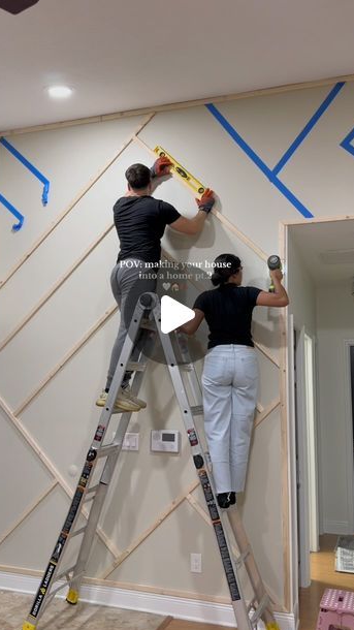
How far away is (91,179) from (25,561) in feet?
8.65

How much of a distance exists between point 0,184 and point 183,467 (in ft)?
8.04

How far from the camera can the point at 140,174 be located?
345 cm

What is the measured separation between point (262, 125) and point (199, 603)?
2932 millimetres

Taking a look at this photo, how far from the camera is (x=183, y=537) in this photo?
3317 mm

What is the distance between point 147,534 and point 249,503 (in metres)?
0.68

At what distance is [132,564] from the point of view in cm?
340

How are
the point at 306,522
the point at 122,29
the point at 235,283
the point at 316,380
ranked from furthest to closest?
1. the point at 316,380
2. the point at 306,522
3. the point at 235,283
4. the point at 122,29

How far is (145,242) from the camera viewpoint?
11.0 ft

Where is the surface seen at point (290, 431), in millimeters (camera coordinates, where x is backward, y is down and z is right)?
(-3218, 686, 671)

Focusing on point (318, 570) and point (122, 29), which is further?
point (318, 570)

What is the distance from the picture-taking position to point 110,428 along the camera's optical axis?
3531mm

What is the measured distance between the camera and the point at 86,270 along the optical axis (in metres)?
3.74

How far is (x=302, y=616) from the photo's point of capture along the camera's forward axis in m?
3.45

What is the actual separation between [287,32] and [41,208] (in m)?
2.02

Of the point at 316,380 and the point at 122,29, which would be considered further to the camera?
the point at 316,380

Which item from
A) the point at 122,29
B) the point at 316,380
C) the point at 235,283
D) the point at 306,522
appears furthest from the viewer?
the point at 316,380

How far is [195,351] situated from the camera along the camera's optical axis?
3.43 meters

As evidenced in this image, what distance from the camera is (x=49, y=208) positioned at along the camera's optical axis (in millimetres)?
3892

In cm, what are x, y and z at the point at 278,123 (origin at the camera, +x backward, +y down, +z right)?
(-339, -119, 63)

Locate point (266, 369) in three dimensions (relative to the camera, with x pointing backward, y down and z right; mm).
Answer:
(-3274, 326, 540)

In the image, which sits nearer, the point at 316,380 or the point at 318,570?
the point at 318,570

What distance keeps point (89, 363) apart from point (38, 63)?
1.85m
